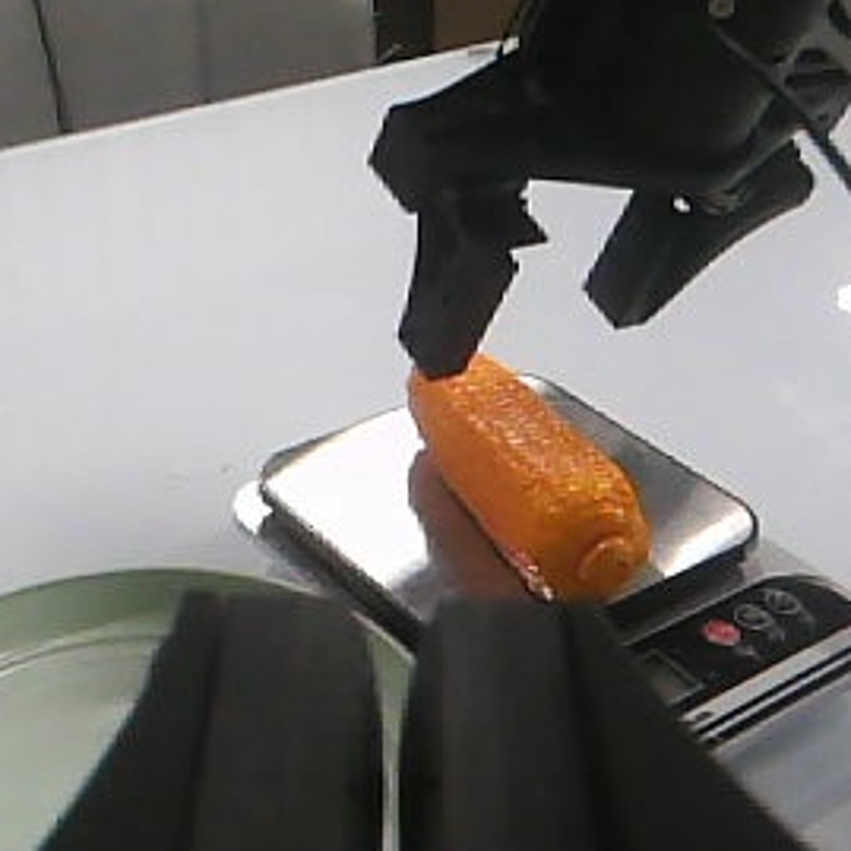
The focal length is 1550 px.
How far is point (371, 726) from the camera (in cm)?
9.8
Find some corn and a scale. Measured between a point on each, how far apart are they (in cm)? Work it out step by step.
Corn: pixel (552, 498), depth: about 47.9 cm
Scale: pixel (741, 631), depth: about 50.6 cm
Gap in the image plane: about 7.9 cm
Depth gap = 50.6 - 47.9 = 2.7 cm
Total distance = sqrt(gap in the image plane^2 + depth gap^2) = sqrt(7.9^2 + 2.7^2) = 8.3 cm
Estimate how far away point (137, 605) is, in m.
0.52
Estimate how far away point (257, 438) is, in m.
0.65
